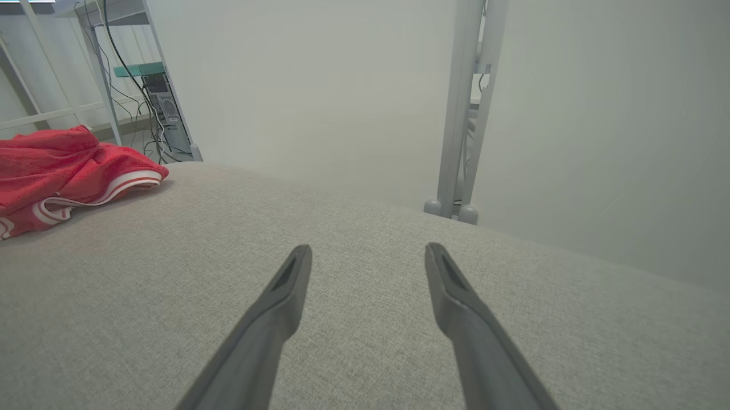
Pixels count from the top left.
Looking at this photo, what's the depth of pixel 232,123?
Estimated at 87.8 cm.
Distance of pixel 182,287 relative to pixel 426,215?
Looks like 25.5 cm.
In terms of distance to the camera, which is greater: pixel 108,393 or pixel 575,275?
Pixel 575,275 is deeper.
